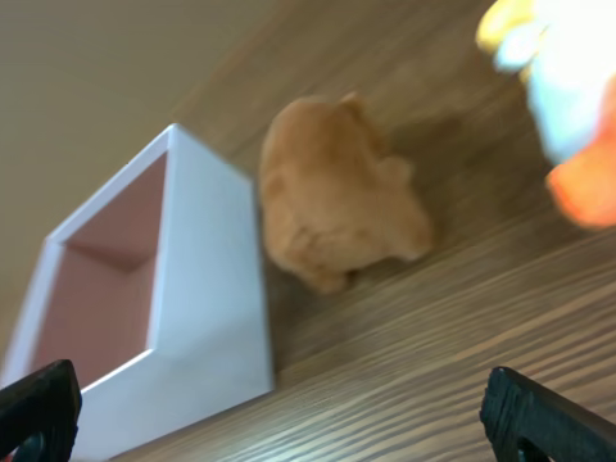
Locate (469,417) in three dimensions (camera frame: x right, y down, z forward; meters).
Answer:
(0.071, 0.083, 0.187)

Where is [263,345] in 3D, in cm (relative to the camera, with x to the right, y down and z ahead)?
(-2.9, 7.4, 27.0)

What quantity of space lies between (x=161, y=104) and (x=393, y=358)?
532 millimetres

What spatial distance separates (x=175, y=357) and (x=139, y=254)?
242 millimetres

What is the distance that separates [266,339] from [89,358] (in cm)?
17.9

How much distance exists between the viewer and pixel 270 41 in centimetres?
49.6

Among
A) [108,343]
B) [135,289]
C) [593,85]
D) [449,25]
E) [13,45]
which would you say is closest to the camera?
[593,85]

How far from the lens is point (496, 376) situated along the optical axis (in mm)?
94

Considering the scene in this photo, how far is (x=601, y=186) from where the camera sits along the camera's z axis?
0.151 meters

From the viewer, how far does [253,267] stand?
0.300 m

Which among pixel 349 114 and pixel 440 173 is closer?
pixel 349 114

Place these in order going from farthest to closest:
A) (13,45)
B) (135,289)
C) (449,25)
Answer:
(13,45), (135,289), (449,25)

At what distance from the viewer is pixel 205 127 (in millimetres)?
497

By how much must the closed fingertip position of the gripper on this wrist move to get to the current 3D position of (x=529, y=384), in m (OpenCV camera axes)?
(0.048, -0.004, -0.011)

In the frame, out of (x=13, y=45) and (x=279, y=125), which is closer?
(x=279, y=125)

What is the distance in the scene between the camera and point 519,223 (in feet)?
0.700

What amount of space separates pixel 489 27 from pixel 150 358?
249 mm

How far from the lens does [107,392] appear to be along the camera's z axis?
216 mm

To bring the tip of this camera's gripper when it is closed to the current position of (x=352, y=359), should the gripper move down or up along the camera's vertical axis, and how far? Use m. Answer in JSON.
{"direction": "down", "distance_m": 0.038}

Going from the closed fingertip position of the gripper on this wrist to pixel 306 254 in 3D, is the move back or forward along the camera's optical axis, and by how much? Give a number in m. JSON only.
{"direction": "forward", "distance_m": 0.126}

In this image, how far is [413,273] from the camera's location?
0.237 metres

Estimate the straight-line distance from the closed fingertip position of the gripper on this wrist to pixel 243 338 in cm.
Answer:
16.6

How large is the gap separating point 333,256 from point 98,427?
19.0cm

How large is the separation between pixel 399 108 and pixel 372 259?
0.133 m

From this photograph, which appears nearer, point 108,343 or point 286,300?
point 286,300

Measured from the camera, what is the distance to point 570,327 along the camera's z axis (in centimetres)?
18.0

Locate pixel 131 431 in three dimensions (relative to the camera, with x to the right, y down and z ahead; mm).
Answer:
(-120, 137, 276)
